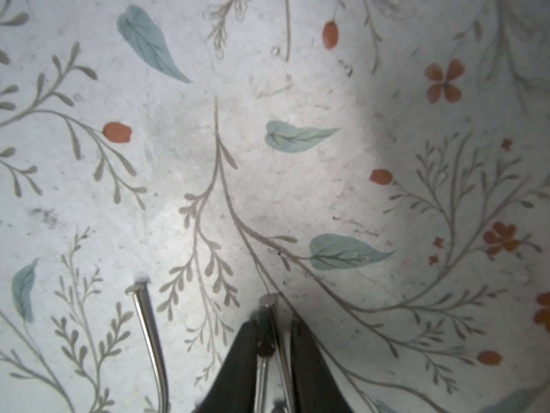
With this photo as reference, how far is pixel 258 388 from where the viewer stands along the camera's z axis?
0.100 m

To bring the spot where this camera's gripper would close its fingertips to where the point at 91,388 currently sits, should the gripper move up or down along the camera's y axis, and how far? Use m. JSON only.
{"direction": "down", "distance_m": 0.027}

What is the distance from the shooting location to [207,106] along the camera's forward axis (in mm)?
84

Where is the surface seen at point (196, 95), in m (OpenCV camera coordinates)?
(-0.029, -0.038, 0.084)

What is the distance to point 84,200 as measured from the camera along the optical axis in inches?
3.63

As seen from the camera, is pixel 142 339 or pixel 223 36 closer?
pixel 223 36

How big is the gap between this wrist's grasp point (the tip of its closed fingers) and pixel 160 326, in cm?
5.0

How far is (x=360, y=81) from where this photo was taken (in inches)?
3.13

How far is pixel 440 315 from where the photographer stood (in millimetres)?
92

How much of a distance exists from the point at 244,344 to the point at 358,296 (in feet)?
0.153

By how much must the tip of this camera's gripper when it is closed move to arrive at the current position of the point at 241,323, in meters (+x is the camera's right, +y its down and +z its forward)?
(-0.015, -0.004, 0.001)

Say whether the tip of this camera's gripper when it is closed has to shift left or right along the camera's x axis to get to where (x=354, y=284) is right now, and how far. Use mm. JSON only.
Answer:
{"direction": "right", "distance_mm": 30}

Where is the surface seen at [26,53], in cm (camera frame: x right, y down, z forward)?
(-9.1, -5.2, 8.4)

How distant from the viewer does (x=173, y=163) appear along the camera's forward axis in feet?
0.289

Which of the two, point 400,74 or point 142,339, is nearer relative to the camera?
point 400,74

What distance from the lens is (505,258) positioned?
8.6 cm

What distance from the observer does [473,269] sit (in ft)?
0.288

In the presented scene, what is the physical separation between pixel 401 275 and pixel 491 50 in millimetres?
78

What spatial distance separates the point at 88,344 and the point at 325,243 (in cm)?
11.0

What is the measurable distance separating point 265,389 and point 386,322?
2.28 inches

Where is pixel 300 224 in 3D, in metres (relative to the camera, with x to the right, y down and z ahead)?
(0.010, 0.006, 0.089)

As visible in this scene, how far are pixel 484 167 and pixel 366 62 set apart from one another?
55 millimetres

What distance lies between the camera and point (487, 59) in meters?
0.076

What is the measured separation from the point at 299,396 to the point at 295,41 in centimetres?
11.4
